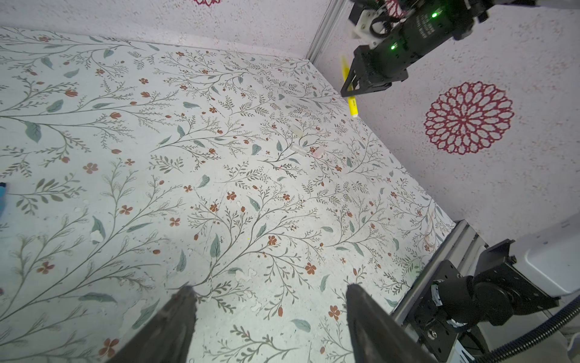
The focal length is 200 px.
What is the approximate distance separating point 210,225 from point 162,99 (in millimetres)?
266

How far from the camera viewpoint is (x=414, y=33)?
28.5 cm

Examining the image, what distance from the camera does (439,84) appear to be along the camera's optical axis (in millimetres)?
553

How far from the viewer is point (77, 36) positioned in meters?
0.411

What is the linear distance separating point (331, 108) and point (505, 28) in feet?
1.289

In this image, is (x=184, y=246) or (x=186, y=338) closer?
(x=186, y=338)

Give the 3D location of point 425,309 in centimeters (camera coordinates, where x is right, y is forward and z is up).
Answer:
(26.5, 35.1, -20.9)

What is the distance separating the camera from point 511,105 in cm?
46.1

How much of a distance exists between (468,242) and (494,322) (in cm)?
28.7

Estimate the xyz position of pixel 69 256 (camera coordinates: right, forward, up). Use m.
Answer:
(-0.226, 0.225, -0.080)

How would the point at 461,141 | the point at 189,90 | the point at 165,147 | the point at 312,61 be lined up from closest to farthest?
the point at 165,147 → the point at 189,90 → the point at 461,141 → the point at 312,61

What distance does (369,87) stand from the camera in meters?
0.354

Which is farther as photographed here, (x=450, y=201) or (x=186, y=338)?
(x=450, y=201)

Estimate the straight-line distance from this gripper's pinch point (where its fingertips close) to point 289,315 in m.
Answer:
0.220

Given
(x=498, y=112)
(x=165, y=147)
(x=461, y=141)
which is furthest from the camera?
(x=461, y=141)

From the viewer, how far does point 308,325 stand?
0.278 metres

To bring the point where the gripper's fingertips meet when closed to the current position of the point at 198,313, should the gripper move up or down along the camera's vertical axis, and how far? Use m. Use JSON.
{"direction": "down", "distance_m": 0.097}

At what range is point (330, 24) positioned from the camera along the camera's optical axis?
2.427ft

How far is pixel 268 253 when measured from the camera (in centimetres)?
31.2

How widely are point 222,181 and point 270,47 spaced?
57.9cm

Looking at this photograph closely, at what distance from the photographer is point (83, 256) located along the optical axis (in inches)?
9.06

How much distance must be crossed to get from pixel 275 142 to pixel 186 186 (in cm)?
21.5

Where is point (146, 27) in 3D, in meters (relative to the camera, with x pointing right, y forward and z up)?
(-0.309, 0.500, 0.349)

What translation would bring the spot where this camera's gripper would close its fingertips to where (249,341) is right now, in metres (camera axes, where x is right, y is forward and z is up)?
(-0.027, 0.150, -0.131)

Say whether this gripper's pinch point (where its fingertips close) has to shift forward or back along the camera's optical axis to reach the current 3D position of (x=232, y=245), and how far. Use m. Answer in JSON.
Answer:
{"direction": "forward", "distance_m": 0.204}

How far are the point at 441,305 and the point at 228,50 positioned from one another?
0.778 metres

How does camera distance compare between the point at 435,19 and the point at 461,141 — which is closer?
the point at 435,19
